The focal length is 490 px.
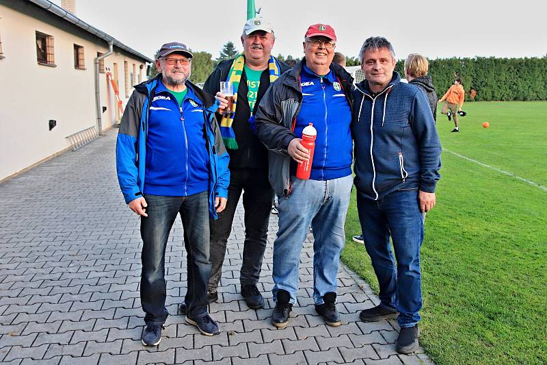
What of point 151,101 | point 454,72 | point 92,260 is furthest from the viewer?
point 454,72

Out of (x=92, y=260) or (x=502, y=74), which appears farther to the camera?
(x=502, y=74)

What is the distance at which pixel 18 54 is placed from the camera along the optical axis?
404 inches

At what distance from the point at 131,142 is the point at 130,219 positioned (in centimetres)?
409

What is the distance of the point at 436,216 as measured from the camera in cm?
705

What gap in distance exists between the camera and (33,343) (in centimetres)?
351

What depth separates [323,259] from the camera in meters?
3.88

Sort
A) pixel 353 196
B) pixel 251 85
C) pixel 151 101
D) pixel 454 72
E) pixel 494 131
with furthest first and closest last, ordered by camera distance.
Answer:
pixel 454 72
pixel 494 131
pixel 353 196
pixel 251 85
pixel 151 101

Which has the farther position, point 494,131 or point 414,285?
point 494,131

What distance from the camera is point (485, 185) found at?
914 centimetres

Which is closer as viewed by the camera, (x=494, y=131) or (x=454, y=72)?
(x=494, y=131)

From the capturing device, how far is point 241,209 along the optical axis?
8211 mm

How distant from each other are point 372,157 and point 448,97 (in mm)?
16627

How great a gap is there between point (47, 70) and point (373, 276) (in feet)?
34.9

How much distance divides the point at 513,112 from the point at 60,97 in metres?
24.5

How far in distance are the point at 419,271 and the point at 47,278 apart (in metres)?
3.51

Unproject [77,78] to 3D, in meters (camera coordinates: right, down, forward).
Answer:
(-6.13, -3.25, 15.21)

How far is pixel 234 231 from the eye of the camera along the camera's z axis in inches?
261

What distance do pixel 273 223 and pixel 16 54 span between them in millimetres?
6973

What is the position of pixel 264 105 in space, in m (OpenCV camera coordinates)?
(-0.07, -0.57, 3.60)

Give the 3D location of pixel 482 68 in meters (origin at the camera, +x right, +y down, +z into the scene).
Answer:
(17.40, -9.51, 40.50)

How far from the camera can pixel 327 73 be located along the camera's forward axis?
143 inches

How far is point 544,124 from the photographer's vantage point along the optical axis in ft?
67.7
